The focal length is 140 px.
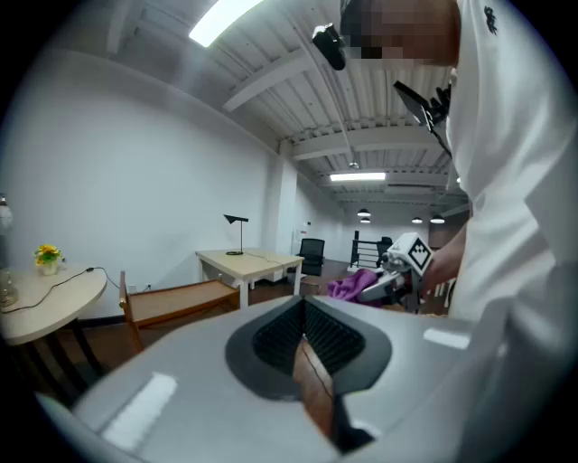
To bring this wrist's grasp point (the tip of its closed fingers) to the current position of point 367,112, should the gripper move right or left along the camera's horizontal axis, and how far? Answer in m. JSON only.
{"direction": "right", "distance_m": 1.178}

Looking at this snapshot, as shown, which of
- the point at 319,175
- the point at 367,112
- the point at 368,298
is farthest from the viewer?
the point at 319,175

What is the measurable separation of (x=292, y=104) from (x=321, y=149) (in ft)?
3.24

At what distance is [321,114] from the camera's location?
1.84 m

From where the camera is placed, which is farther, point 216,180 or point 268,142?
point 268,142

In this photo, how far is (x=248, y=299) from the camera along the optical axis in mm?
1828

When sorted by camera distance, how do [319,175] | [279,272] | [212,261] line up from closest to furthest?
[212,261]
[279,272]
[319,175]

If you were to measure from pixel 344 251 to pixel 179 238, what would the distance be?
553.4 cm

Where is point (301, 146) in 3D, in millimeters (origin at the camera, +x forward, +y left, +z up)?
(2636, -198, 1780)

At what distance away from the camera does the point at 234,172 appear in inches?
72.76

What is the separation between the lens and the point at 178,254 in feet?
4.17

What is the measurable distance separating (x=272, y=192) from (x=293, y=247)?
1.31 m

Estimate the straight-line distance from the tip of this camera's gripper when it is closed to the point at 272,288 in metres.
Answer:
2.45

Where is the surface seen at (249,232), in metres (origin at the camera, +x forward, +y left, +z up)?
(2.207, 0.700, -0.040)

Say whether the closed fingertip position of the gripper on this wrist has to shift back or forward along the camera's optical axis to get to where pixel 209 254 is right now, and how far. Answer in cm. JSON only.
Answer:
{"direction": "forward", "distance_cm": 127.1}

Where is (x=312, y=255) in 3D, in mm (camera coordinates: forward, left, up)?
(2555, -384, -478)

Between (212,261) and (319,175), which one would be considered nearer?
(212,261)

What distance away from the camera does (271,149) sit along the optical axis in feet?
7.80

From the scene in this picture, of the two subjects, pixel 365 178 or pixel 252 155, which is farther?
pixel 365 178

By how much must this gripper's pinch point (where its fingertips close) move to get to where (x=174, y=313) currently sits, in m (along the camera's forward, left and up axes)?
(0.346, 0.550, -0.331)

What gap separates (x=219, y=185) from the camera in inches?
65.47

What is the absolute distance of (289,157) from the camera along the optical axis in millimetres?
2659

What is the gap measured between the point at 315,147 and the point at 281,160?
730 mm

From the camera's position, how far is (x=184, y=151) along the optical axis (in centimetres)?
119.6

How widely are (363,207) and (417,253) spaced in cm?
590.0

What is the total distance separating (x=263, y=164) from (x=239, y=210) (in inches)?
40.53

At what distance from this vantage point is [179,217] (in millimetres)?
1262
